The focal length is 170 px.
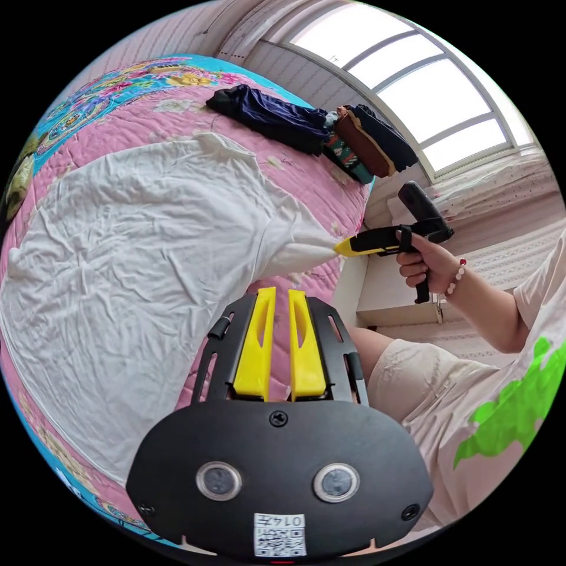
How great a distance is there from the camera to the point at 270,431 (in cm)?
4.2

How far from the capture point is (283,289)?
0.809 ft

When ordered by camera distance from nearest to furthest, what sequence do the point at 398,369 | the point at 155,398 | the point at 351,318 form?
the point at 155,398, the point at 398,369, the point at 351,318

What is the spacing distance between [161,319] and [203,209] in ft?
0.513

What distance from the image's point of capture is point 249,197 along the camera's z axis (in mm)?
241

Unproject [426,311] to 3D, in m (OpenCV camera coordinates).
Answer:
(0.815, 0.127, 0.749)

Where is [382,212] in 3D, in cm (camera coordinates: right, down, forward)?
(84.7, -66.9, 121.9)

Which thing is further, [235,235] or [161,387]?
[235,235]

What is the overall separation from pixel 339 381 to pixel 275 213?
262 mm

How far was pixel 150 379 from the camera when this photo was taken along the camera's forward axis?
4.95 inches

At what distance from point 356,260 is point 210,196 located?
1.219 meters

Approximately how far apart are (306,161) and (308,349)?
0.453 meters

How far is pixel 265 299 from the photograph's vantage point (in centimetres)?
10.9

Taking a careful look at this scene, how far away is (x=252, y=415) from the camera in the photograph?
4.6cm

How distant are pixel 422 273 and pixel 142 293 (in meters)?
0.348

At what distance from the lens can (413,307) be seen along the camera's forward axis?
79.3cm

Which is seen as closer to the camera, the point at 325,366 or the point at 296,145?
the point at 325,366

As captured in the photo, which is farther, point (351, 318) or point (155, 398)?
point (351, 318)

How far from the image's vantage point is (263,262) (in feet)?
0.710

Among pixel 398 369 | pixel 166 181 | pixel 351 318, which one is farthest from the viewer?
pixel 351 318

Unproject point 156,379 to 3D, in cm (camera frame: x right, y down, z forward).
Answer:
(-13.9, 9.7, 13.0)

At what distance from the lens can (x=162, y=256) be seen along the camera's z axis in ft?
0.540

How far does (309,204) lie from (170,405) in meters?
0.398
